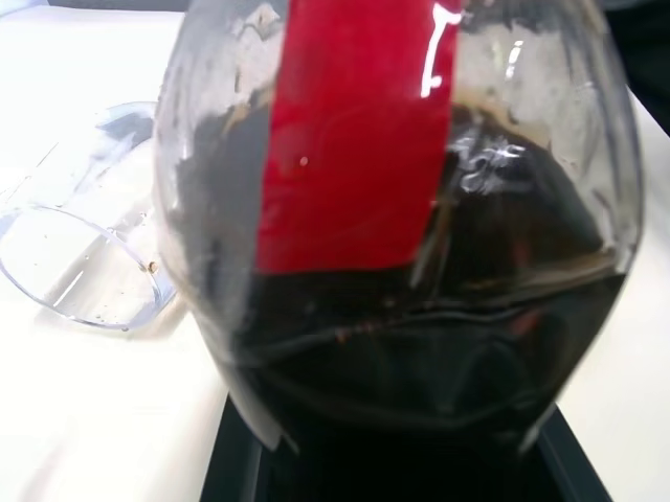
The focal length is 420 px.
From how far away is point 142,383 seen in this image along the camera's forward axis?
0.141m

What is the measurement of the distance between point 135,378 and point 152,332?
0.020m

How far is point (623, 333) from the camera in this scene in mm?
150

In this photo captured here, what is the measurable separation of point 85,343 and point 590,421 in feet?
0.583

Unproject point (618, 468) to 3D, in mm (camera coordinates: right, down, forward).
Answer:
(83, 63, 119)

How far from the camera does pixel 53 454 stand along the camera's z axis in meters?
0.122

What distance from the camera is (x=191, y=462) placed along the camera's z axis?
0.393ft

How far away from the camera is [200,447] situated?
12.3 cm

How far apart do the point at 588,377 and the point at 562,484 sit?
89 millimetres

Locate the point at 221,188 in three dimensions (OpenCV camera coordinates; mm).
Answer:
(-32, -18, 115)

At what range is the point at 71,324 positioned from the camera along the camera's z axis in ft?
0.526

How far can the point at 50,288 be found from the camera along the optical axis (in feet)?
0.572

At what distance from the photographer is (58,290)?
0.173 metres

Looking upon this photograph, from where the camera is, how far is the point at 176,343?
153mm

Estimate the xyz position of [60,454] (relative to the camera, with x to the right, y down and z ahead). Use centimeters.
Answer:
(-8.2, 6.1, 12.2)
